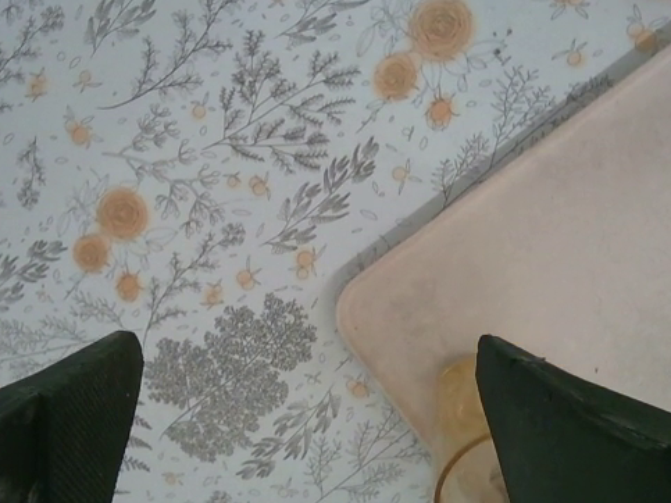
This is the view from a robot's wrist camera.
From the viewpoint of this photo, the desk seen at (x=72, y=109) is 0.396 metres away.
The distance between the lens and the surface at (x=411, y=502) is 0.417 metres.
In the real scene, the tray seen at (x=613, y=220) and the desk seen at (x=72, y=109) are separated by 0.390 metres, point to point.
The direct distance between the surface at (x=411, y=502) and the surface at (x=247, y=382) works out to 0.158 metres.
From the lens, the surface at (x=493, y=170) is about 0.379 metres away.
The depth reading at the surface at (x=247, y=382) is 0.414 metres.
